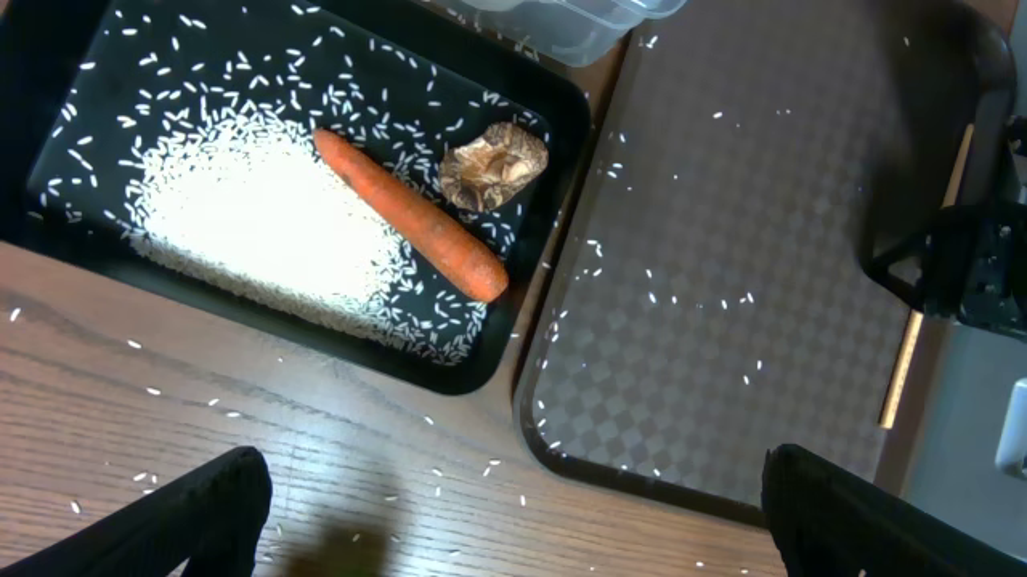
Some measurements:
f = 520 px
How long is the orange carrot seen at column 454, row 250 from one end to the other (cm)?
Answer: Approx. 13.2 cm.
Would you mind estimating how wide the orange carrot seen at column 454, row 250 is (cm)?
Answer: Approx. 2.2 cm.
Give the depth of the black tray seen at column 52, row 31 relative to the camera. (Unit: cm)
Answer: Approx. 25.4 cm.
